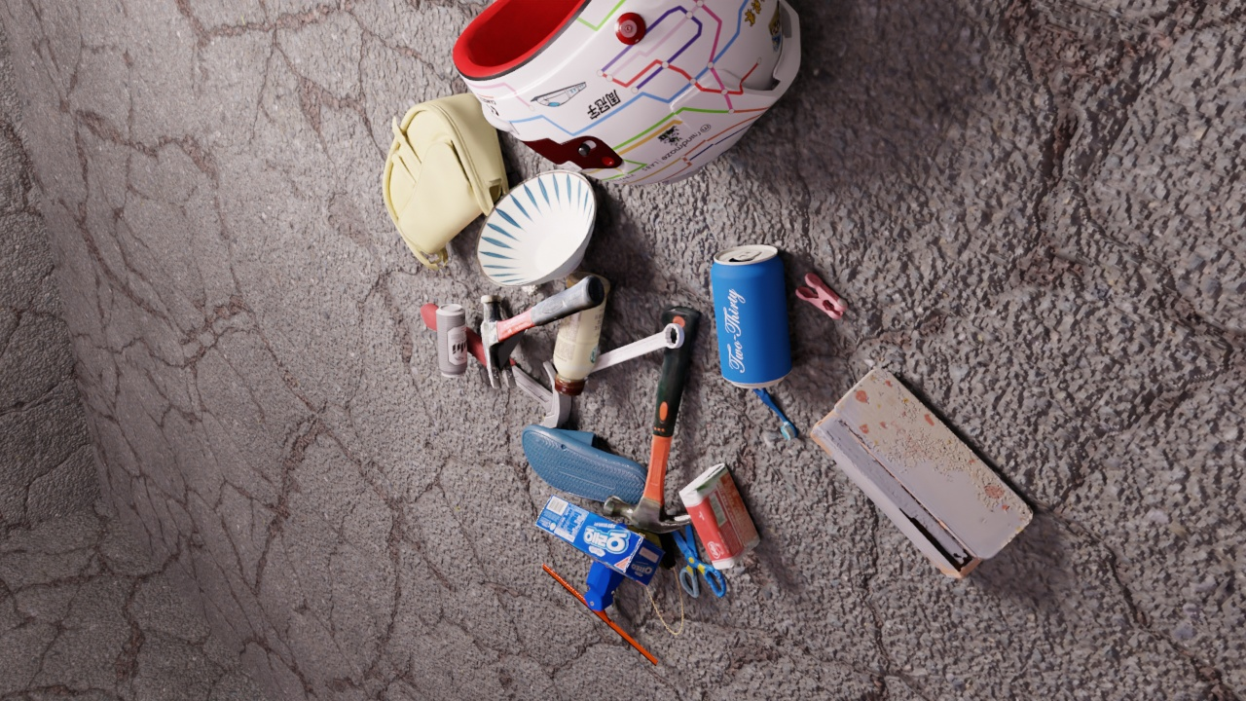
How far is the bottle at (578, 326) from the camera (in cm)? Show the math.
Endpoints: (590, 274), (568, 395)
Physical span ≈ 16.2 cm
Span in pixels = √((590 − 568)² + (395 − 274)²) = 123 px
Focal length ≈ 890 px
Distance = focal length × physical span / span in pixels = 890 × 16.2 / 123 = 117.2 cm
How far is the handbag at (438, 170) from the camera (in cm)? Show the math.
Endpoints: (440, 97), (440, 267)
Physical span ≈ 23.6 cm
Span in pixels = 267 − 97 = 170 px
Distance = focal length × physical span / span in pixels = 890 × 23.6 / 170 = 123.6 cm
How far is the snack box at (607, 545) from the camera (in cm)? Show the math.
Endpoints: (541, 510), (657, 568)
Physical span ≈ 18.6 cm
Span in pixels = √((657 − 541)² + (568 − 510)²) = 130 px
Distance = focal length × physical span / span in pixels = 890 × 18.6 / 130 = 127.3 cm
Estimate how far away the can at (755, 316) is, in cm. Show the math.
Endpoints: (746, 245), (758, 388)
Physical span ≈ 15.9 cm
Span in pixels = √((758 − 746)² + (388 − 245)²) = 144 px
Distance = focal length × physical span / span in pixels = 890 × 15.9 / 144 = 98.3 cm
